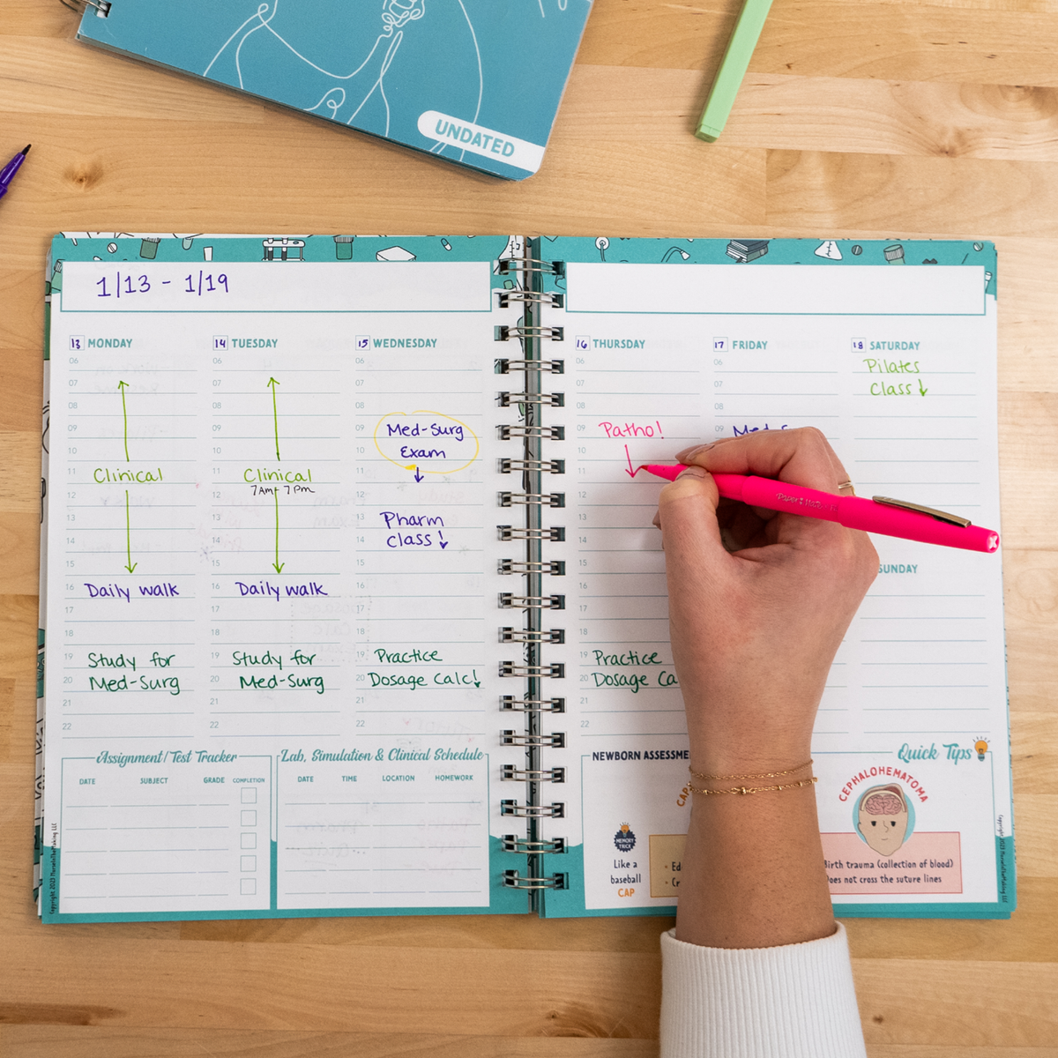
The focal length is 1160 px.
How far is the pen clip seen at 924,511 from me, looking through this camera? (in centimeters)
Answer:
41.7 centimeters
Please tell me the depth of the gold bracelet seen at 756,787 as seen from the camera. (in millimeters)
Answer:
437 millimeters
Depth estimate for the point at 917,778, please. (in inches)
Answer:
18.9 inches
